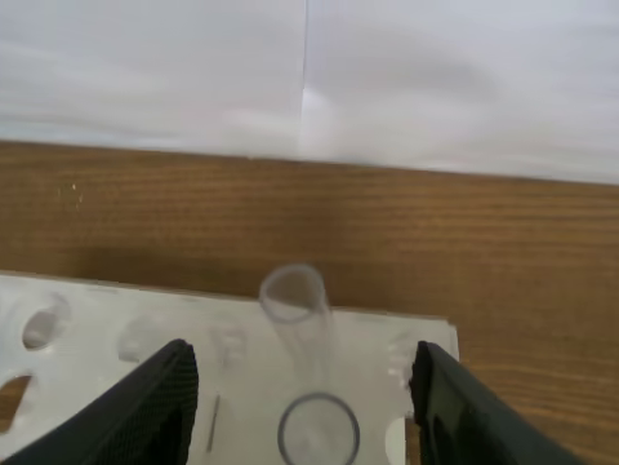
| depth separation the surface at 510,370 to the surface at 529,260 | 4.0 centimeters. |
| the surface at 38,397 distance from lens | 13.0 centimeters. |
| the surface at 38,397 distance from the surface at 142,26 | 19.0 centimeters. |
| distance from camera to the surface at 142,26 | 22.7 centimeters. |
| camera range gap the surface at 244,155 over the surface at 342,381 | 16.9 centimeters. |
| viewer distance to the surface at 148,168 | 29.4 centimeters. |
